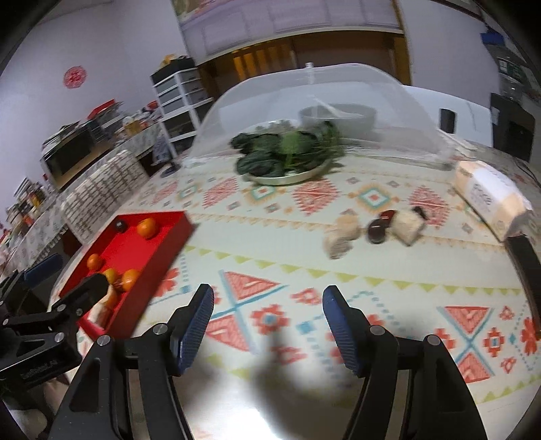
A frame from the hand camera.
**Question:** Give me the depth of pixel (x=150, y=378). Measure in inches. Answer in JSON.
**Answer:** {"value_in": 1.8}

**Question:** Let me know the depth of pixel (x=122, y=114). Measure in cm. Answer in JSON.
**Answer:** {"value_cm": 128.3}

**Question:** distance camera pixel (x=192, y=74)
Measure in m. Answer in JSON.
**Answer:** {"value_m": 1.155}

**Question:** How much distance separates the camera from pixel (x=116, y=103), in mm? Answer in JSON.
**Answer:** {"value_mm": 1152}

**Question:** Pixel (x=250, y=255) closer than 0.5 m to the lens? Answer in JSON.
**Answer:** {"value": true}

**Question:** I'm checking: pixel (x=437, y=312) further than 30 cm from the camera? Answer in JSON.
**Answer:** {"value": false}

